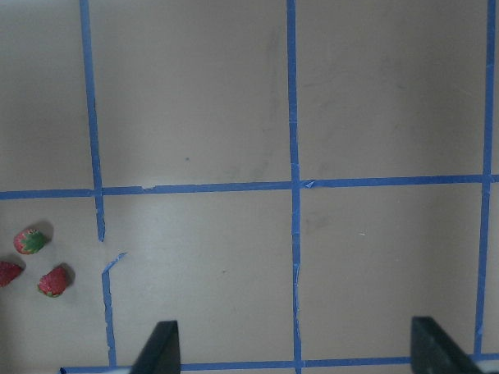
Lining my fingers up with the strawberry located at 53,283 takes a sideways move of 27 cm left.
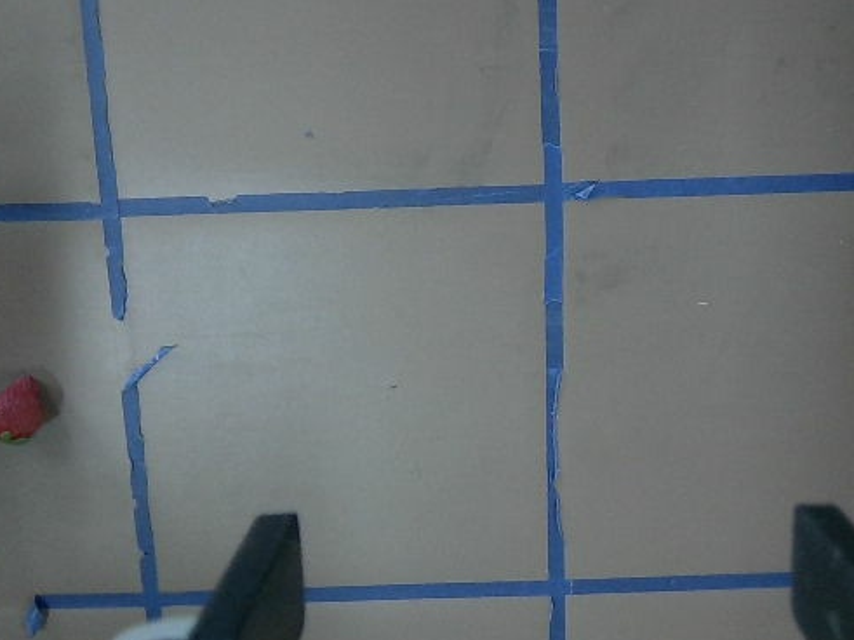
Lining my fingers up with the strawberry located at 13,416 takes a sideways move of 27 cm left.
